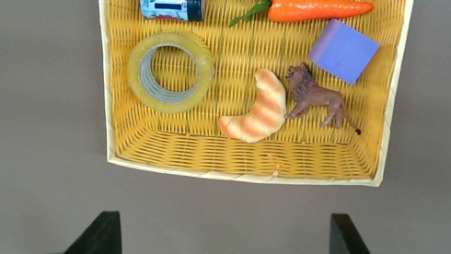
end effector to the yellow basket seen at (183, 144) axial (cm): 36.9
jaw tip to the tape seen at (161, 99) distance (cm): 35.3
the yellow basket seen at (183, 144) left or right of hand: left
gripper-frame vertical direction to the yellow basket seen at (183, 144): down
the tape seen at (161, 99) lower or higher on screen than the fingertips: higher
